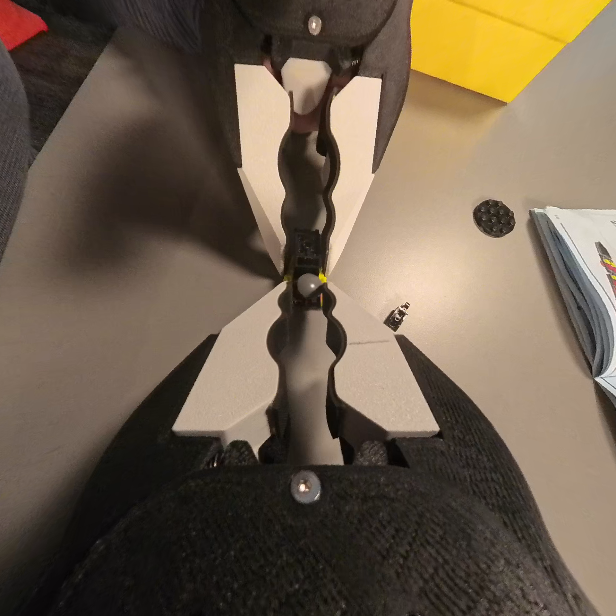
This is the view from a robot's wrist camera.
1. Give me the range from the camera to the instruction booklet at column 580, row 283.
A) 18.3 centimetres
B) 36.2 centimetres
A
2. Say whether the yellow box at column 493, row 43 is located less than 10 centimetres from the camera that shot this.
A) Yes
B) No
B
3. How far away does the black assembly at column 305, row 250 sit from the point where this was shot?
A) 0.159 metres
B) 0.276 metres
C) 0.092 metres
A
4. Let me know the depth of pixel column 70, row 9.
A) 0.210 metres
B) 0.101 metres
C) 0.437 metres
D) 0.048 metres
A
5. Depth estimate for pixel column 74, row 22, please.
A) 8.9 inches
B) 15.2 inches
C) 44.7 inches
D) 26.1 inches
A
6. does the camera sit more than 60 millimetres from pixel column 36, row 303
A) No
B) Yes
B
